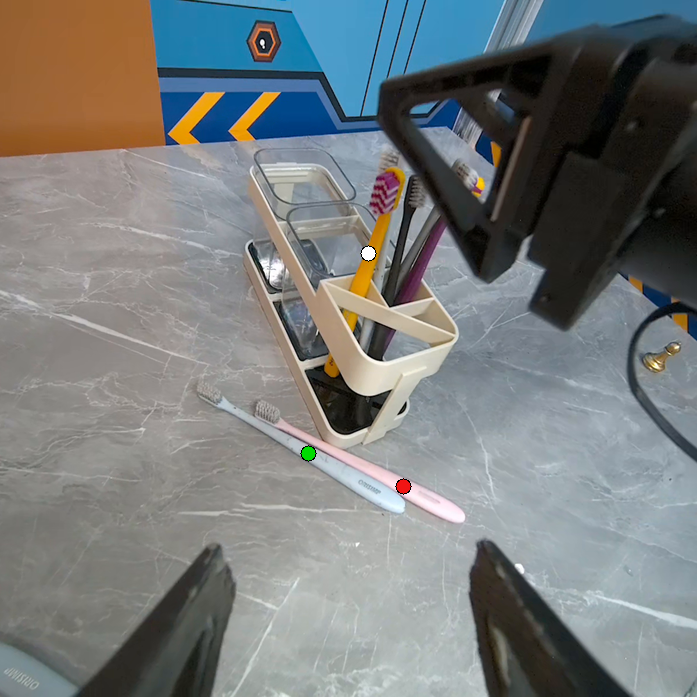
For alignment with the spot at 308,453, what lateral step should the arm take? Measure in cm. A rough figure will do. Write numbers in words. left three centimetres
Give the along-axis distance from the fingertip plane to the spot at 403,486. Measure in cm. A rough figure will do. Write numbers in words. sixteen centimetres
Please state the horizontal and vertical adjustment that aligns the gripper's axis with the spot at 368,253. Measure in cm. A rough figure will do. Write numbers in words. right one centimetre and up two centimetres
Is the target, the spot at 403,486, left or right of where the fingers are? right
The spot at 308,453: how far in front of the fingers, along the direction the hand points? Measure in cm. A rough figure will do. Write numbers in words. seventeen centimetres
